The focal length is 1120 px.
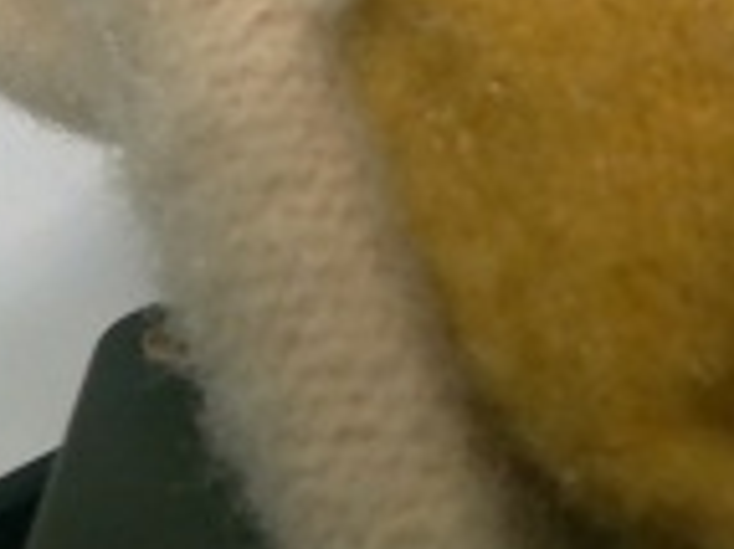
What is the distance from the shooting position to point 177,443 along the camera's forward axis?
0.073m

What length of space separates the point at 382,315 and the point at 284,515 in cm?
1.2

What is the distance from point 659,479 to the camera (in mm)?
62

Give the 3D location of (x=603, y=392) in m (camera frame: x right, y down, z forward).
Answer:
(0.013, 0.007, 0.061)

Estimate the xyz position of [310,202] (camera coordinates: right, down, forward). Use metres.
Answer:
(-0.003, -0.004, 0.063)

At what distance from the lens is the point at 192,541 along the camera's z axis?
6.5 cm

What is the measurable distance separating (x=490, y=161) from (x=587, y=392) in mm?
14

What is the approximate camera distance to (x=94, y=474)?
7.1cm

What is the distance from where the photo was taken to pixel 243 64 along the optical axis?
63mm

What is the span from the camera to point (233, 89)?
63 mm

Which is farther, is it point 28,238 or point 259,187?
point 28,238

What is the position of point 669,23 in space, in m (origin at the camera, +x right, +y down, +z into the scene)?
(0.016, -0.013, 0.057)

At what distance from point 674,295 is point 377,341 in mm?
17

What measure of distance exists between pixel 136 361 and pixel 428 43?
3.4cm

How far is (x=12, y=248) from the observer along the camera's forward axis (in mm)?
215

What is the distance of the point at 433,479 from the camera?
0.063m

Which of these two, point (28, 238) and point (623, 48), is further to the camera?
point (28, 238)

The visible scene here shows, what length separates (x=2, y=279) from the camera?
21.3 cm
